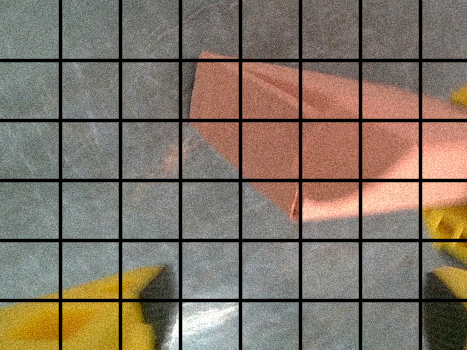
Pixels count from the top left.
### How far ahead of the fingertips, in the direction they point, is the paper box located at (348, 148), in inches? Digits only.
1.6

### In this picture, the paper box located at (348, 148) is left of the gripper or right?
right

